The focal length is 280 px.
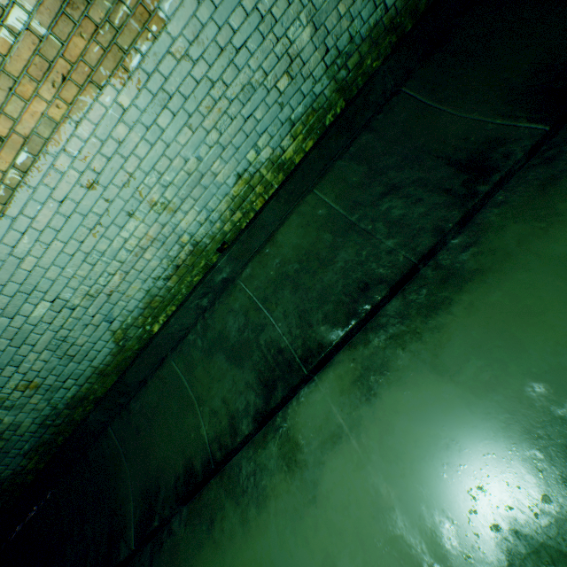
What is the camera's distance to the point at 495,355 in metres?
1.68

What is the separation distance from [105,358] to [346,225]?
10.0 feet

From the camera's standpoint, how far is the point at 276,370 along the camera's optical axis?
8.49 feet

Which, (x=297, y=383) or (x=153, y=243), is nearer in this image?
(x=297, y=383)

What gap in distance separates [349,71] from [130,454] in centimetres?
473

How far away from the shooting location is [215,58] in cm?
225

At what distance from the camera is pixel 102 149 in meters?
2.27

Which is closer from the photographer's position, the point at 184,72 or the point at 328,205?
the point at 184,72

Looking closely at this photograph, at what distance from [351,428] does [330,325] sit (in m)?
0.79

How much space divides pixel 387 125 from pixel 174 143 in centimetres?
200

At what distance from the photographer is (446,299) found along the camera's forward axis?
79.4 inches

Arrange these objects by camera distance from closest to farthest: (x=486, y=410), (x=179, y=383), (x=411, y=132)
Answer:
(x=486, y=410), (x=411, y=132), (x=179, y=383)

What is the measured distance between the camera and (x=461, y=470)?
155cm

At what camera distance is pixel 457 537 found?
56.6 inches

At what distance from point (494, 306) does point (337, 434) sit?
1387mm

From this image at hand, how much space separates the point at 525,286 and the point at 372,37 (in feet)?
8.31

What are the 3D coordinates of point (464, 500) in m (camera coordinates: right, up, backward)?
(0.95, -1.13, -1.48)

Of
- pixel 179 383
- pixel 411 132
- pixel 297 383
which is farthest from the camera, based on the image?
pixel 179 383

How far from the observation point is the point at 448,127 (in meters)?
2.50

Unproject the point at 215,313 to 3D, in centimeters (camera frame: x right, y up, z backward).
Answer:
(-76, -33, -319)

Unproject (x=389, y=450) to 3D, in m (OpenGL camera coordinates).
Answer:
(0.68, -1.07, -1.82)

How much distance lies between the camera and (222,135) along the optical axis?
2.56m

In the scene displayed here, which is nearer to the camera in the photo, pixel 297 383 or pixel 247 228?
pixel 297 383
